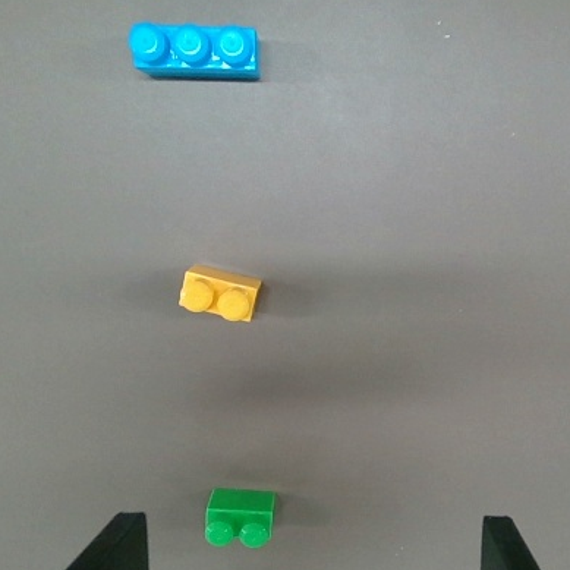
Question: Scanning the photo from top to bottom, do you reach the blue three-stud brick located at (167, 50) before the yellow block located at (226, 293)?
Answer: yes

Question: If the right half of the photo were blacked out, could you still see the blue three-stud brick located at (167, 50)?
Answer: yes

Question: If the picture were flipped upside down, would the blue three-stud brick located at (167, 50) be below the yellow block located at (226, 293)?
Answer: yes

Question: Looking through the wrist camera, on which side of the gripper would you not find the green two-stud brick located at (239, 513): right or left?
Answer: right

